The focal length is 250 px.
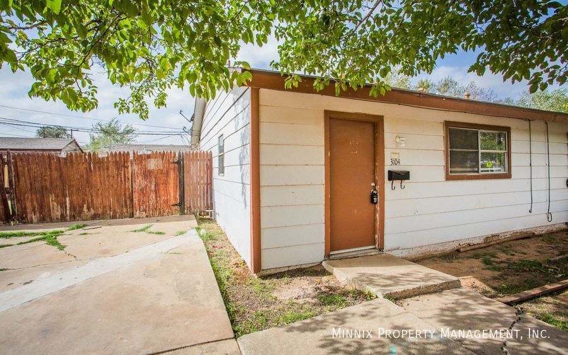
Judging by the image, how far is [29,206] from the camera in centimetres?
661

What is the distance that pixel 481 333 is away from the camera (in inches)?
84.8

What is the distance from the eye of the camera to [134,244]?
4.66 metres

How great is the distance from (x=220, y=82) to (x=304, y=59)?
1.52m

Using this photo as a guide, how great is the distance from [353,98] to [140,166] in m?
6.46

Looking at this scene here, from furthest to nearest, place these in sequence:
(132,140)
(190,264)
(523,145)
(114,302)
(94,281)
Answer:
1. (132,140)
2. (523,145)
3. (190,264)
4. (94,281)
5. (114,302)

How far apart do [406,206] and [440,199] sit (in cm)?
89

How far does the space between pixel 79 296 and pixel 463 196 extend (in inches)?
247

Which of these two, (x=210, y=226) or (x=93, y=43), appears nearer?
(x=93, y=43)

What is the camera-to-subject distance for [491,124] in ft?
17.1

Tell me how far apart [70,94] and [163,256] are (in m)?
2.70

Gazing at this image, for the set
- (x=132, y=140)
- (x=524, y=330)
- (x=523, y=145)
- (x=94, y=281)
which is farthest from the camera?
(x=132, y=140)

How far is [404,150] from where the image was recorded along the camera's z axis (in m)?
4.33

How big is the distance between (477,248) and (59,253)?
7642 mm

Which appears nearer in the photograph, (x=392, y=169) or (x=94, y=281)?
(x=94, y=281)

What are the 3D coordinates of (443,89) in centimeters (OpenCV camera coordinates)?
(1606, -890, 2506)

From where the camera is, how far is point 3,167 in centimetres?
638

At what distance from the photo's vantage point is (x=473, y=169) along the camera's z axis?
5.10 metres

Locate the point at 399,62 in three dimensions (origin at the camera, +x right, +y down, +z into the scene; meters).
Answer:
(1.64, -1.65, 3.55)

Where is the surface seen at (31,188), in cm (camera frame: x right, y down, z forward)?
(-672, 29, 661)

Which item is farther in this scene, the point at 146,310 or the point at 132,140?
the point at 132,140

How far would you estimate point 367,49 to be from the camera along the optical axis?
3.36 meters

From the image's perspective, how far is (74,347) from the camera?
1910 millimetres
